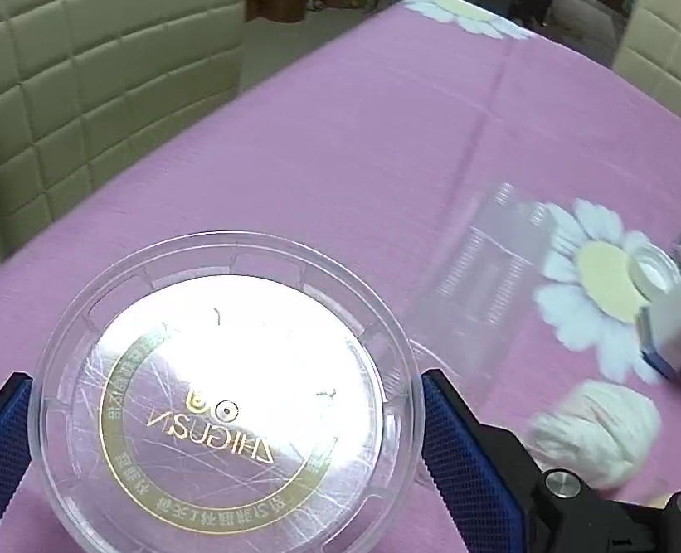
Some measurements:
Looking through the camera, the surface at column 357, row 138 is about 30cm away.
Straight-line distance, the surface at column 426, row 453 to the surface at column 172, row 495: 6cm.
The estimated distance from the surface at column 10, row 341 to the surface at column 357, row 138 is 22cm.
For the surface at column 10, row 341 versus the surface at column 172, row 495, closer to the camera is the surface at column 172, row 495.
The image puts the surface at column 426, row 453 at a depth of 11cm.
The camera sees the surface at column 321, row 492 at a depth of 10cm.
